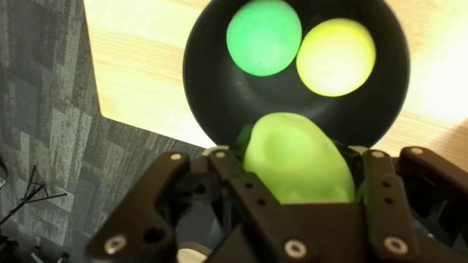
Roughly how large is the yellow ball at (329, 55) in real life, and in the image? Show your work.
Actual size ≈ 5.5 cm
Edges: (301, 45), (371, 70)
Size in pixels = √((371 − 301)² + (70 − 45)²) = 74 px
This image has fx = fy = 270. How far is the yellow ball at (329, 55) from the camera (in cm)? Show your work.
Depth = focal length × actual size ÷ size in pixels = 270 × 5.5 ÷ 74 = 20.1 cm
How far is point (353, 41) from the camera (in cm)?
18.9
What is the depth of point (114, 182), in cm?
187.9
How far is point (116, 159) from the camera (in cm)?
173.1
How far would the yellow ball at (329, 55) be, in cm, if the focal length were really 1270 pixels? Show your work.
Depth = focal length × actual size ÷ size in pixels = 1270 × 5.5 ÷ 74 = 94.4 cm
